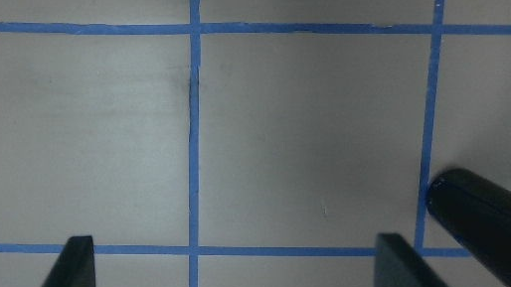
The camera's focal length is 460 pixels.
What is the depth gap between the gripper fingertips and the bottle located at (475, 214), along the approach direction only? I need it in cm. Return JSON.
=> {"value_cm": 24.1}
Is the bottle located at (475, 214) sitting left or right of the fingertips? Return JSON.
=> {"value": "right"}
